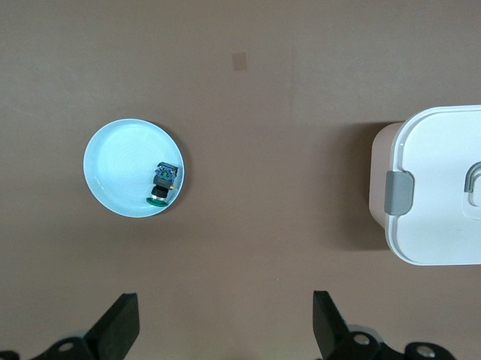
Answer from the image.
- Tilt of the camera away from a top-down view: 11 degrees
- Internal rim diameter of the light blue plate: 17.3 cm
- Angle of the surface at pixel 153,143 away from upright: 89 degrees
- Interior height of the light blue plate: 1.6 cm
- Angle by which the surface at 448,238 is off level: 1 degree
